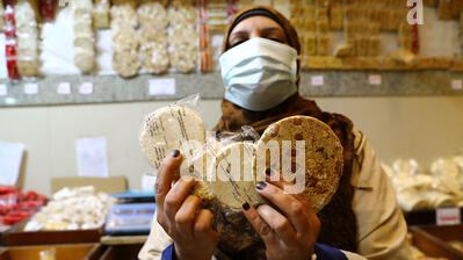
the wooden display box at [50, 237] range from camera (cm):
142
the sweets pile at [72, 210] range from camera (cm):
147
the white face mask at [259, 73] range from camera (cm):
81
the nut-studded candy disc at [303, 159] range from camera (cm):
68
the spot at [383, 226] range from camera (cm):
88
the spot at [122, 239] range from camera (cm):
142
